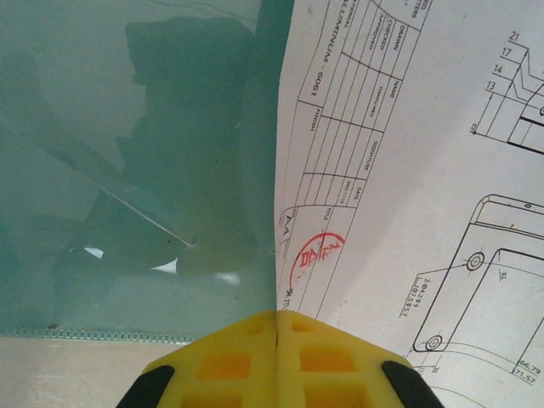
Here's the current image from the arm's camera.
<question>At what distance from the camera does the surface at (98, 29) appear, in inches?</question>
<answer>Maybe 3.1 inches.</answer>
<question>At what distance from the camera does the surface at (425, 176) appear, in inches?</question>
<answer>Maybe 4.5 inches.</answer>
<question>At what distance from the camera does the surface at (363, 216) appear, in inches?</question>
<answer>Maybe 4.4 inches.</answer>
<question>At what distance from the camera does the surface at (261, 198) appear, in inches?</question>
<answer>Maybe 4.1 inches.</answer>
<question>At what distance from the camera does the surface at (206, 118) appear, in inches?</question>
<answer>Maybe 3.6 inches.</answer>
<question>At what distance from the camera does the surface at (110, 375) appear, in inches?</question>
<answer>Maybe 4.7 inches.</answer>
